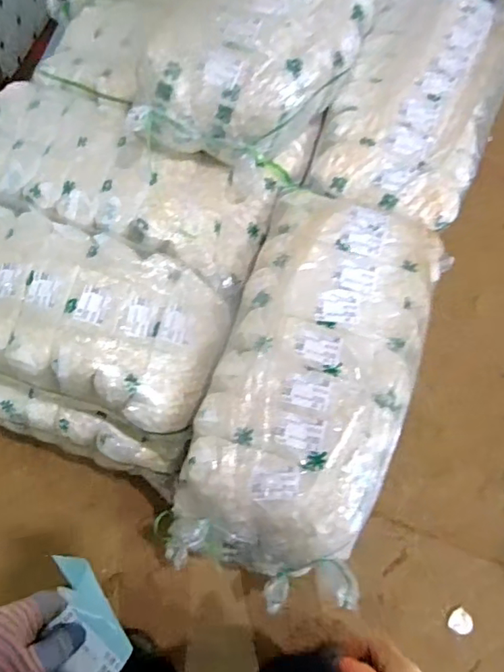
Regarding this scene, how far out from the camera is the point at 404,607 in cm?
124.2

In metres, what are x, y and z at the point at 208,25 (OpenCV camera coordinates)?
(-0.086, -0.511, 0.913)

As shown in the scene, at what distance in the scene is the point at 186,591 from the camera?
115.4 cm

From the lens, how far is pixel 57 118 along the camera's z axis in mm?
1029

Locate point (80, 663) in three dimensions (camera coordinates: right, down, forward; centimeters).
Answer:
(-14.2, 27.0, 40.3)

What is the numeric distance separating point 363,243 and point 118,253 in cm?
42.3

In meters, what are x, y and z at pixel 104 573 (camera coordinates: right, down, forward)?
(-0.346, 0.549, 1.148)

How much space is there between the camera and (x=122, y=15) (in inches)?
47.51

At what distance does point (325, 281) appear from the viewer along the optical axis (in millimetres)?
929

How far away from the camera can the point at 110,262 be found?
35.56 inches

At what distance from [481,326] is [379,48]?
2.621 feet

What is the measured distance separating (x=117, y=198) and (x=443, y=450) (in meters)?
0.999

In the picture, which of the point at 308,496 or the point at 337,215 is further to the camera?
the point at 337,215

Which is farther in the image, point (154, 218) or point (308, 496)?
point (154, 218)

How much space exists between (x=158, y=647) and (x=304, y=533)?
55.3 centimetres

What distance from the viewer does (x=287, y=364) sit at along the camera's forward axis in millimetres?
876

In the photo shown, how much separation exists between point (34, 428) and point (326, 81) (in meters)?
0.824

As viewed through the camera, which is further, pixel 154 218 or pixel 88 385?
pixel 154 218

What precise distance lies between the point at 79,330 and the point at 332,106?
2.234 ft

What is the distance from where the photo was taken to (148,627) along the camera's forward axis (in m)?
1.128

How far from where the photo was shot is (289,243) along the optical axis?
3.146 feet
